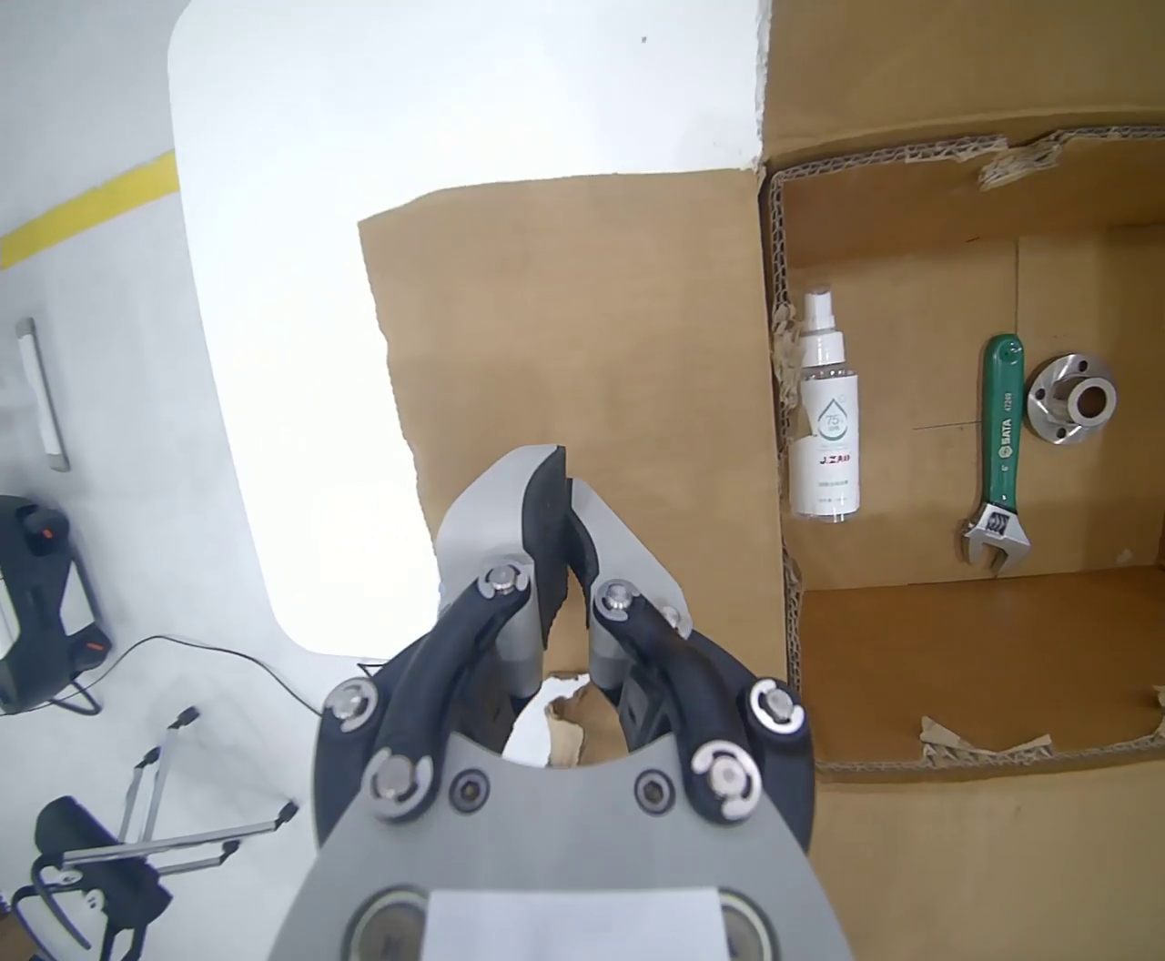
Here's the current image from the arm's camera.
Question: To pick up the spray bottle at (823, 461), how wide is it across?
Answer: 0.031 metres.

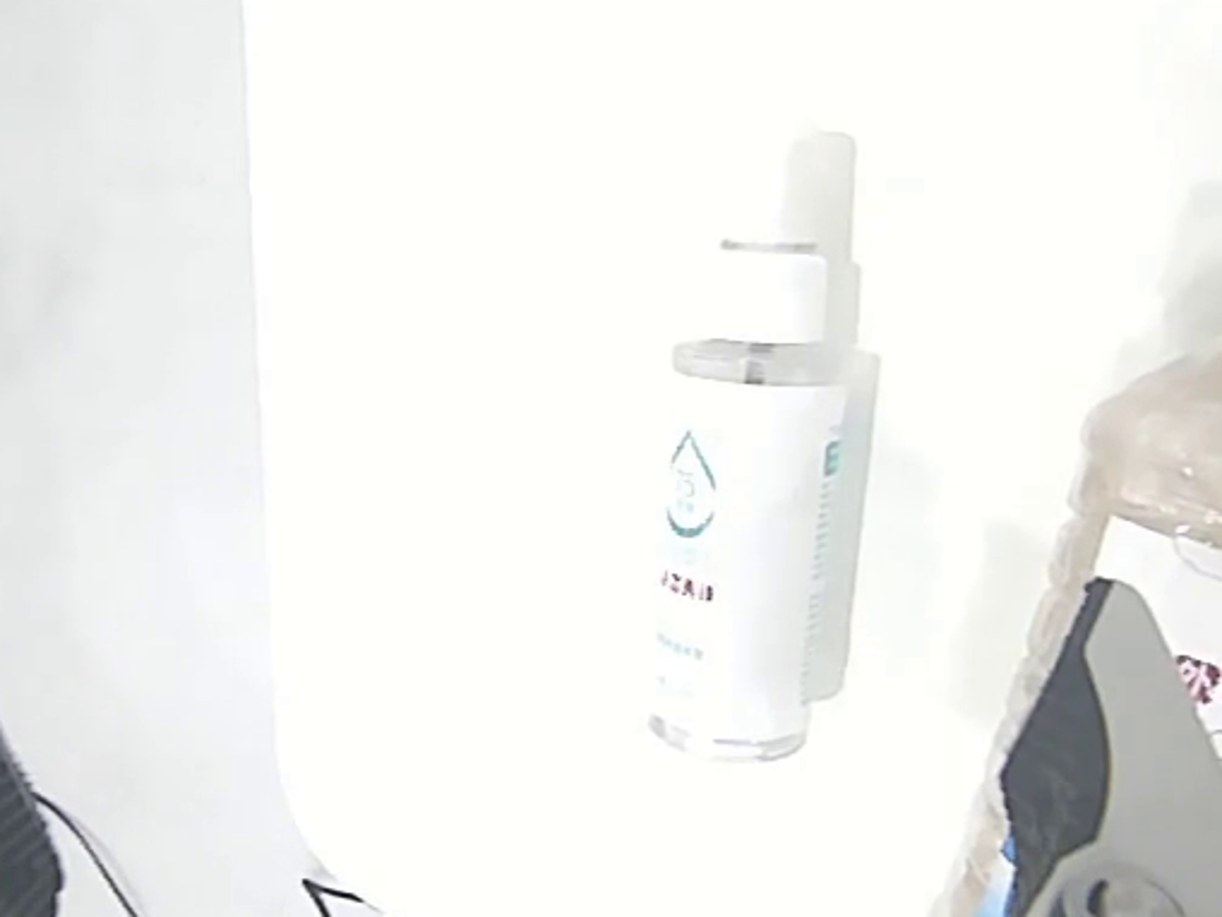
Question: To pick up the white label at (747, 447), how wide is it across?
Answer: 0.036 metres.

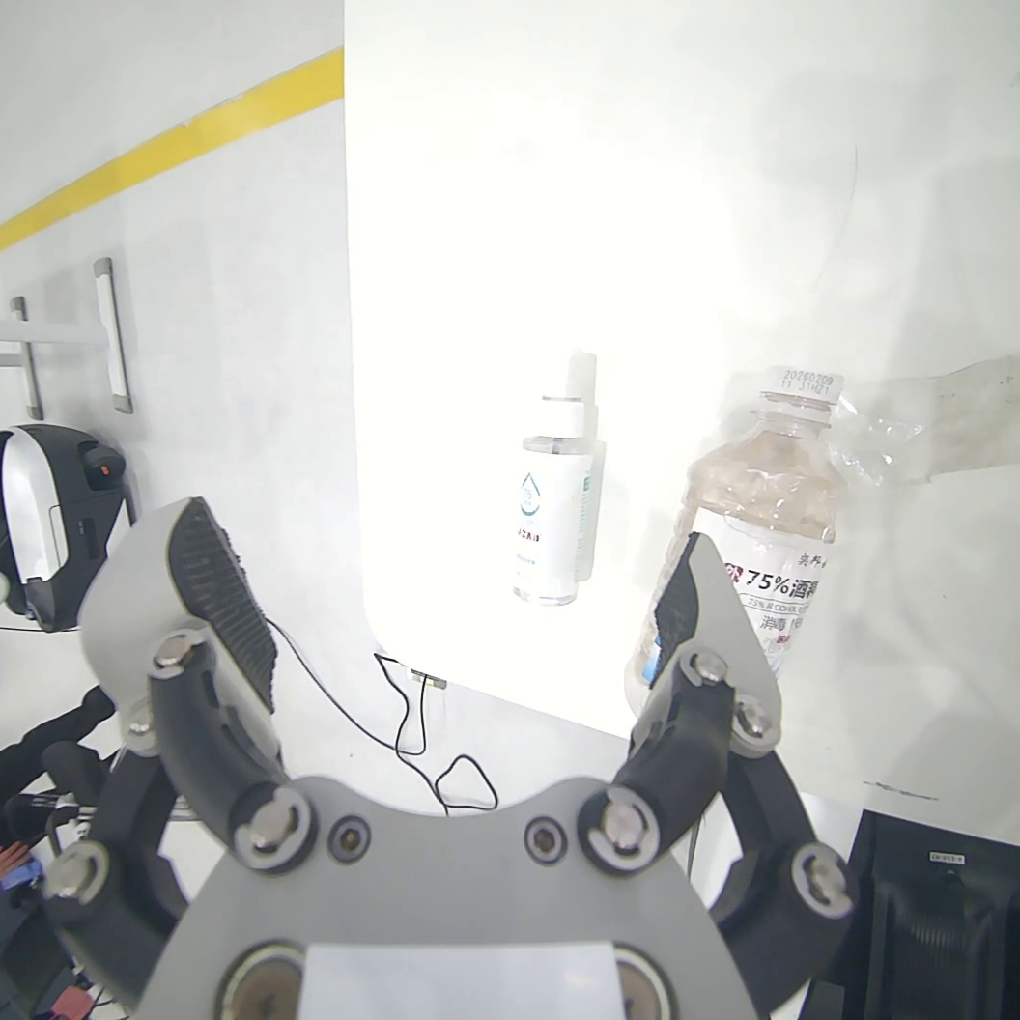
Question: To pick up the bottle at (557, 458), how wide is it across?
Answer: 0.038 metres.

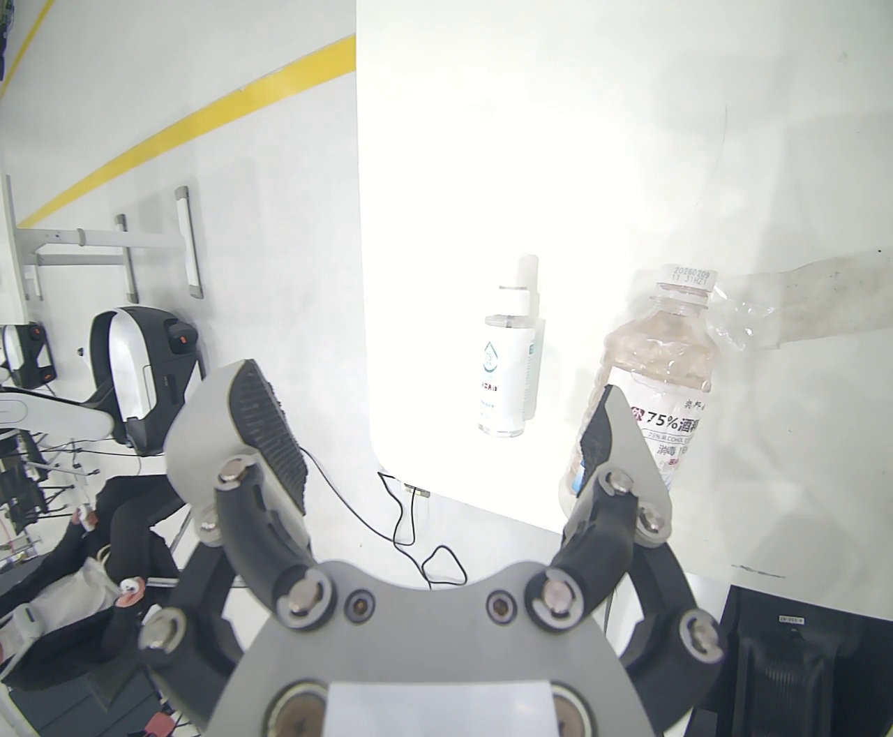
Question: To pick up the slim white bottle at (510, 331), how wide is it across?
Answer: 0.038 metres.

